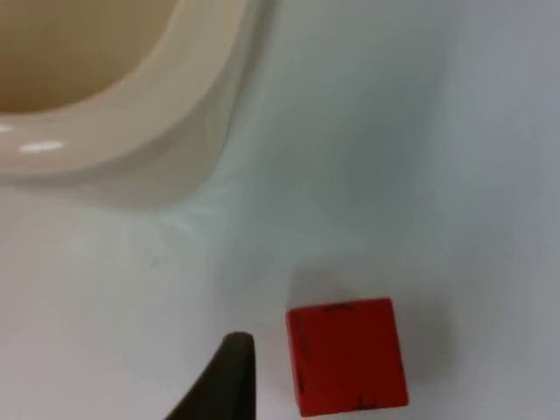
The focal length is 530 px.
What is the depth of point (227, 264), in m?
0.294
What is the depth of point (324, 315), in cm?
24.3
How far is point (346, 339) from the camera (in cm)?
24.0
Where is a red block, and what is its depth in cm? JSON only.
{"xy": [346, 363], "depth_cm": 23.7}
